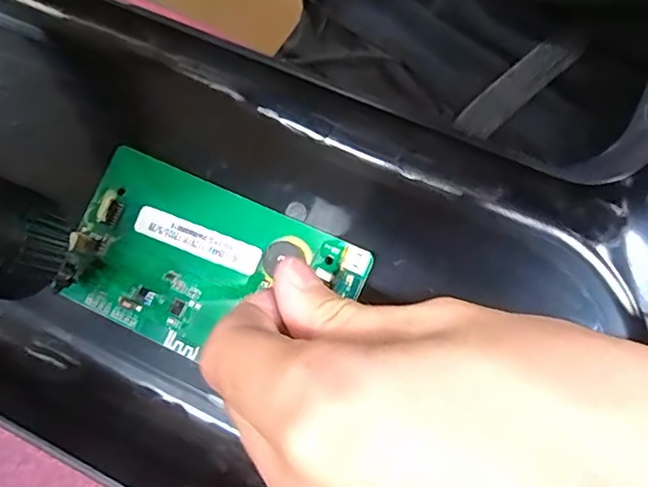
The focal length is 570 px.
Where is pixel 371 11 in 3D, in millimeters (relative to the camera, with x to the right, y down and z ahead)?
(34, -167, 406)

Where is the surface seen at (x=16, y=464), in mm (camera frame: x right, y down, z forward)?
(-114, 83, 218)

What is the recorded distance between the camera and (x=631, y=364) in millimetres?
109

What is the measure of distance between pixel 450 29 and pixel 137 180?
257 mm

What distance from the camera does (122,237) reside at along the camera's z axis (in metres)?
0.215

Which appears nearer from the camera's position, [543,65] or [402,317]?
[402,317]

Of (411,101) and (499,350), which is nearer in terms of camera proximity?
(499,350)

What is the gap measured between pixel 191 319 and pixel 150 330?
1.6 cm

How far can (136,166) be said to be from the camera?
8.64 inches

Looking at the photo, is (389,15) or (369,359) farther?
(389,15)

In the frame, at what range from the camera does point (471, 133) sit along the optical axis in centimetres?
36.3

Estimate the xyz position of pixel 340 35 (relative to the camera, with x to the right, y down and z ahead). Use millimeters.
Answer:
(13, -154, 417)

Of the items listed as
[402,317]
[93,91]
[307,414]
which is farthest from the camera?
[93,91]

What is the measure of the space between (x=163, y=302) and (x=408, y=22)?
0.925ft

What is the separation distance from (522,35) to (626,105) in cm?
8.1

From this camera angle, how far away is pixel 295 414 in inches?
4.22

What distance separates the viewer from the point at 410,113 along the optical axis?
38.8 centimetres

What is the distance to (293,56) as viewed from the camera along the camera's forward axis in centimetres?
43.0

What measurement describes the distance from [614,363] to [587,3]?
272 millimetres

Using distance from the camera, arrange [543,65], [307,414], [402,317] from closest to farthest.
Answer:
[307,414]
[402,317]
[543,65]

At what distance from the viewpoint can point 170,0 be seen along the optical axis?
546 mm

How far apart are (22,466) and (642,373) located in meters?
0.214

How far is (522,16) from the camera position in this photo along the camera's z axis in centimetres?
34.5
